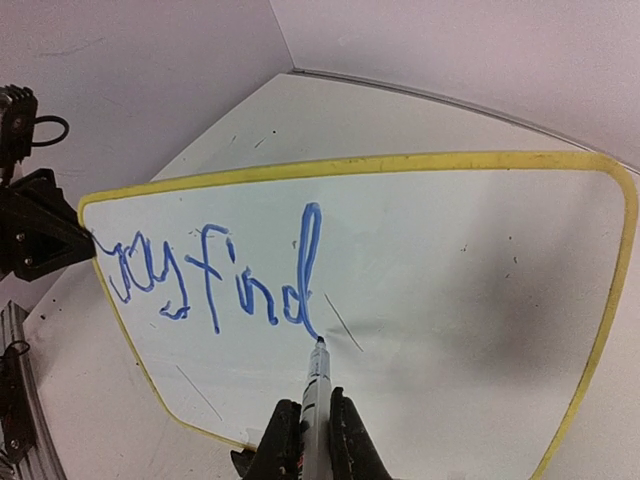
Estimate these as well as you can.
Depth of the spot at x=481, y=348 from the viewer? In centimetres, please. approximately 13.2 cm
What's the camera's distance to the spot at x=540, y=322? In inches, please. approximately 4.6 in
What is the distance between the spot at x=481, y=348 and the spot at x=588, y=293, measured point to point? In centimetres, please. approximately 5.2 cm
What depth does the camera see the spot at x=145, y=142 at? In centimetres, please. approximately 54.4 cm
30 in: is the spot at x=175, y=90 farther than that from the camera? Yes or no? no
